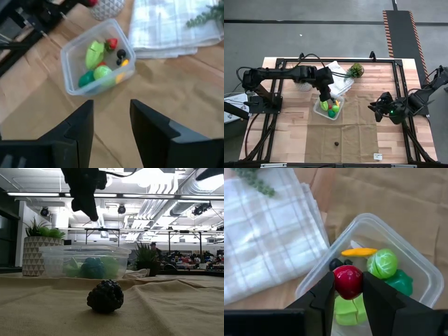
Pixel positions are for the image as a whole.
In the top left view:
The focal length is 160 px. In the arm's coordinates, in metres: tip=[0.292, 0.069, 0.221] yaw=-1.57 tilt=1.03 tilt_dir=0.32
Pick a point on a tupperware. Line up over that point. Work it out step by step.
Tupperware: at (70, 80)
Spot straight below the gripper: (167, 154)
Error right in the image: about -0.174 m
Error up in the image: about 0.166 m
Image right, in the arm's axes = (cos(yaw), sin(yaw)) = (cos(-1.57), sin(-1.57)) = (0.001, -1.000)
Image up, in the arm's axes = (-sin(yaw), cos(yaw)) = (1.000, 0.001)
Move = error right * image right + error up * image up = -0.174 * (0.001, -1.000) + 0.166 * (1.000, 0.001) = (0.166, 0.174) m
Target = tip + move = (0.292, 0.069) + (0.166, 0.174) = (0.458, 0.243) m
Length of the move = sqrt(0.166^2 + 0.174^2) = 0.240 m
Already lined up (within 0.02 m)? 0.240 >= 0.02, so no
